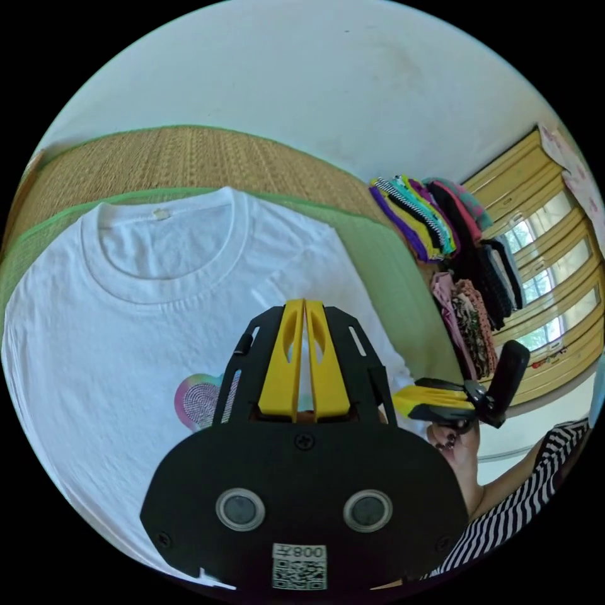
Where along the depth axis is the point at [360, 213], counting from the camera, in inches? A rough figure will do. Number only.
16
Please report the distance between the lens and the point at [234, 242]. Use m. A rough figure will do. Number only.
0.18
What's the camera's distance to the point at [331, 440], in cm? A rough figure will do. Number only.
5
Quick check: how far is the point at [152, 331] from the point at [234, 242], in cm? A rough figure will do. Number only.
12
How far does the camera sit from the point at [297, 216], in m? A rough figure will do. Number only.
0.26
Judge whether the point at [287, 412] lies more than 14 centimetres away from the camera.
No
